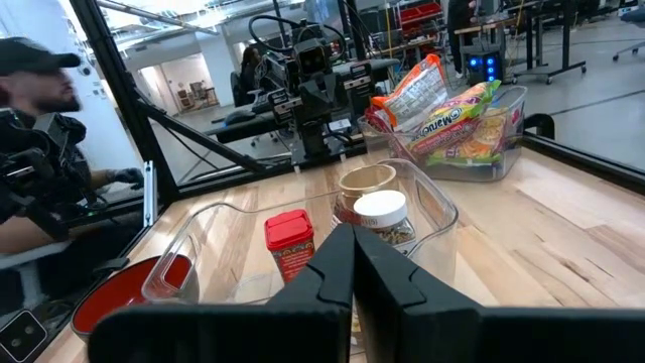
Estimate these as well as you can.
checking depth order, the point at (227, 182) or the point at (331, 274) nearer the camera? The point at (331, 274).
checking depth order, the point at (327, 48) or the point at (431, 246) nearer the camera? The point at (431, 246).
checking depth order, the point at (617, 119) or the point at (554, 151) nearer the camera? The point at (554, 151).
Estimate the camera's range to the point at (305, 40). Approximately 0.577m.
